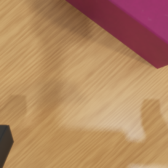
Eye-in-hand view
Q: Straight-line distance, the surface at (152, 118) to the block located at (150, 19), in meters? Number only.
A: 0.069
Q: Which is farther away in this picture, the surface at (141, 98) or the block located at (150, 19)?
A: surface at (141, 98)
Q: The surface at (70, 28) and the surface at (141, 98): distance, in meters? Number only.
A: 0.066
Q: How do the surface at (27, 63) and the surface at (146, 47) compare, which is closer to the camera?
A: surface at (146, 47)
